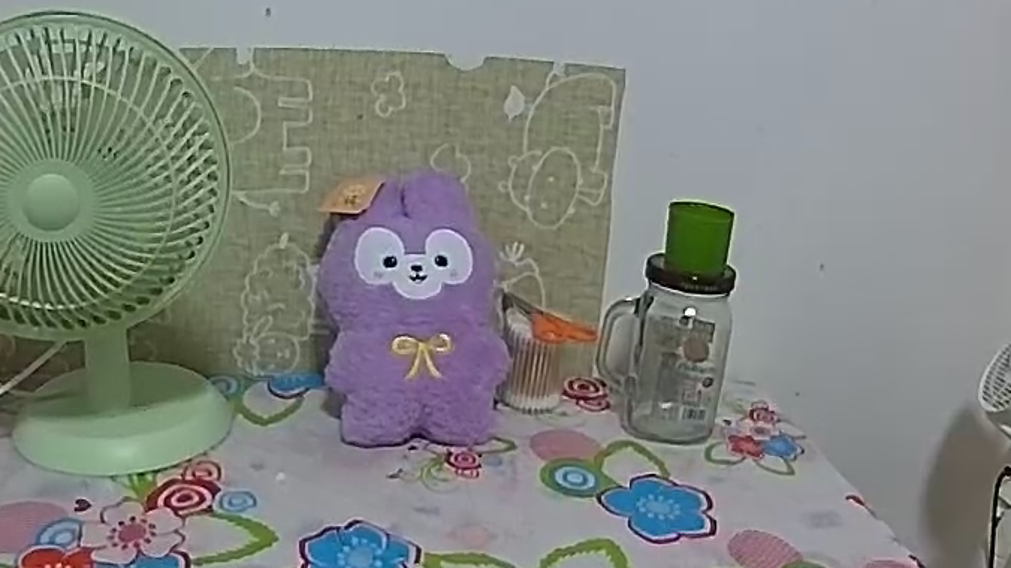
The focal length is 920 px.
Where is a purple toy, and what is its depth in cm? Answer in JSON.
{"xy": [415, 317], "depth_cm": 68.5}
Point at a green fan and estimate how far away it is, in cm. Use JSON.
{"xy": [63, 256], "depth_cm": 53.5}
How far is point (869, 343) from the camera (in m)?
0.857
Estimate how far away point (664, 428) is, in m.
0.716
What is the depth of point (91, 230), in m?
0.531
